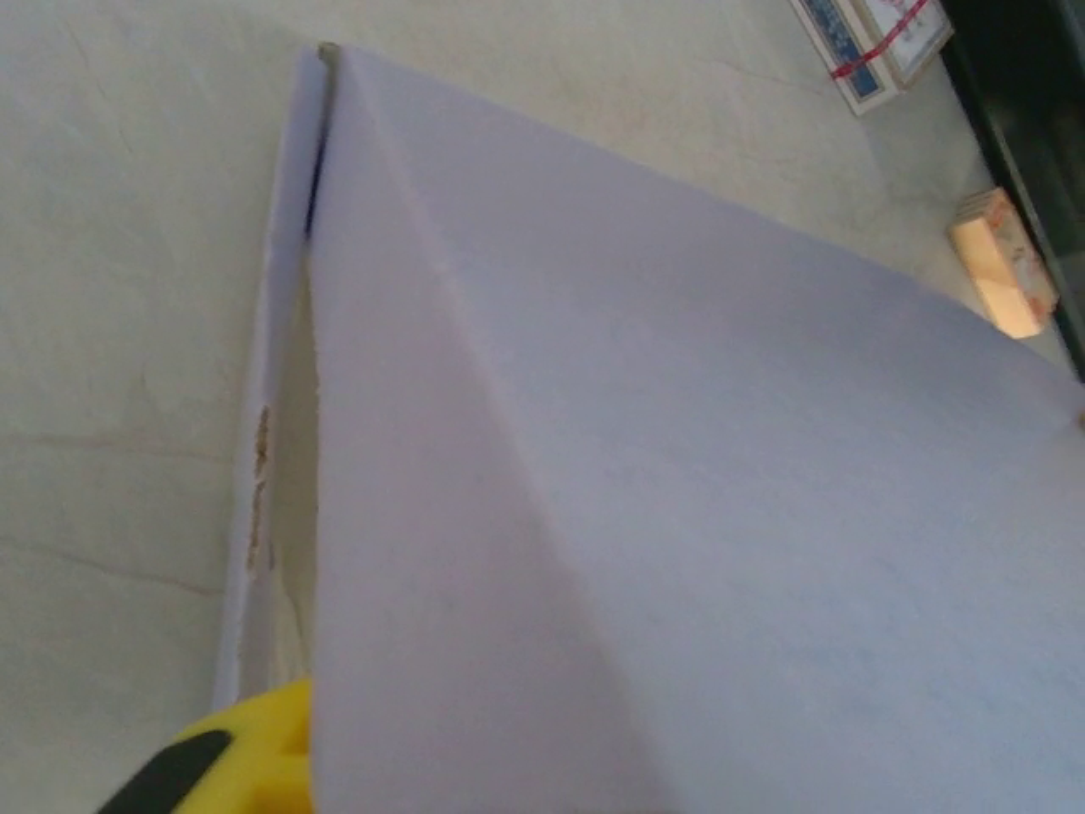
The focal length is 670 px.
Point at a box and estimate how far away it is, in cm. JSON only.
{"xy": [1007, 272], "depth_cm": 27.4}
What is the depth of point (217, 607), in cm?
12.2
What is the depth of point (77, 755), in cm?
10.9
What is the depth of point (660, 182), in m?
0.19
